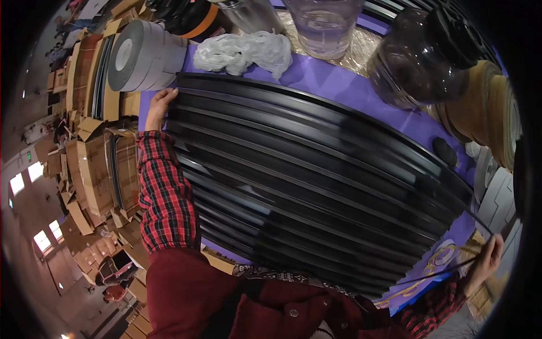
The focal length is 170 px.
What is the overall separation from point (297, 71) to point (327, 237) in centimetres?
35.0

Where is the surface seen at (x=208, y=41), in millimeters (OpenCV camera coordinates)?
(-90, -234, 217)

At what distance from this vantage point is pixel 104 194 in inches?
48.61

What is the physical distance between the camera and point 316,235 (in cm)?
36.3

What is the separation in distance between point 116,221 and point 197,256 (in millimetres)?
2424

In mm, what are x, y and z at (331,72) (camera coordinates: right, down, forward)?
(125, -191, 252)

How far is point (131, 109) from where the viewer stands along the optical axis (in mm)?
1156

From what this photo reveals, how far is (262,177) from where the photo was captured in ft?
1.19

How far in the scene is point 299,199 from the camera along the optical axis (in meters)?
0.35

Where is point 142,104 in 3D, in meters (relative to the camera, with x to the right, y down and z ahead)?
(-0.384, -0.240, 0.424)

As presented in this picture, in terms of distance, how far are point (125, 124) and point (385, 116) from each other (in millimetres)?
1940

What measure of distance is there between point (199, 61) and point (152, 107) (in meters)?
0.17

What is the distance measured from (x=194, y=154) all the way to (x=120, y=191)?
152.3cm

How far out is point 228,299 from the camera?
0.17m

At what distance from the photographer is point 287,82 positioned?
0.29 m

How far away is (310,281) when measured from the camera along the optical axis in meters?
0.23

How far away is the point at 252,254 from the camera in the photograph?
0.47 meters

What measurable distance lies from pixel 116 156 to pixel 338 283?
1646mm
